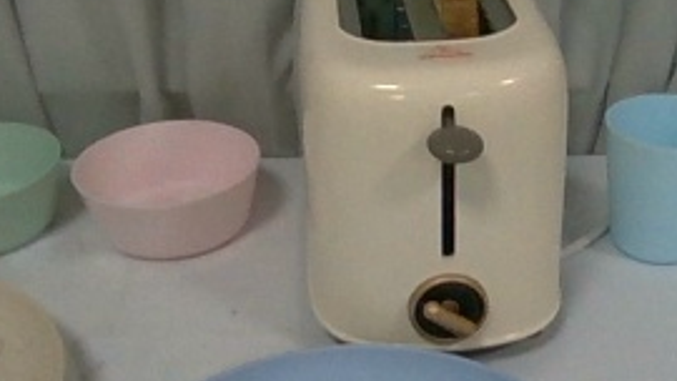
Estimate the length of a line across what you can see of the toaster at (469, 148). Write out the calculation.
Physical size ~ 12.7 cm
Edge pixels: (305, 151), (566, 147)
Size in the image = sqrt((566 - 305)**2 + (151 - 147)**2) = 261 px
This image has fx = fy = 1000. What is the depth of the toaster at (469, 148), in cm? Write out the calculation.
Distance from the camera = focal length * physical size / size in the image = 1000 * 12.7 / 261 = 48.7 cm
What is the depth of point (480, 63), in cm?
45.8
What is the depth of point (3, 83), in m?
0.687
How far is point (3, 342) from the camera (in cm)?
52.5
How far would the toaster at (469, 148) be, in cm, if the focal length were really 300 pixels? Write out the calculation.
Distance from the camera = focal length * physical size / size in the image = 300 * 12.7 / 261 = 14.6 cm
